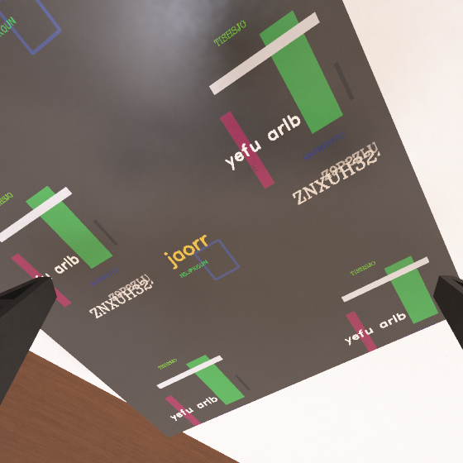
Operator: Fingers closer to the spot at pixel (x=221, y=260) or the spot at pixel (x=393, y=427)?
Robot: spot at pixel (x=221, y=260)
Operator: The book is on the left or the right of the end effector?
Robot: left
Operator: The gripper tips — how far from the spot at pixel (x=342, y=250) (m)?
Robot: 0.063
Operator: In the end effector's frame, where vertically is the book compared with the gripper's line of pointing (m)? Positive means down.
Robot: -0.007
